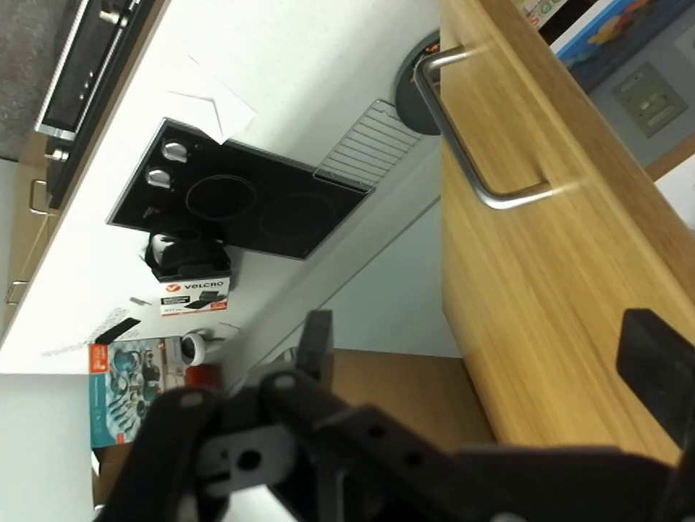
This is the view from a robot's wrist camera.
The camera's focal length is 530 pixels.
Operator: From the viewpoint of this shot, is the spot at (382,72) under 50 cm away? (Y/N)
Robot: N.
Operator: the depth at the spot at (330,98)? Give it in cm. No need to be exact. Number only.
Robot: 99
Operator: Now determine: the spot at (251,145) or the spot at (623,491), which is farther from the camera?
Robot: spot at (251,145)
Operator: Estimate how far the spot at (623,491) lies from the spot at (251,145) in the physical scene. Give it in cm. No need to be exact. Number only.
Robot: 101
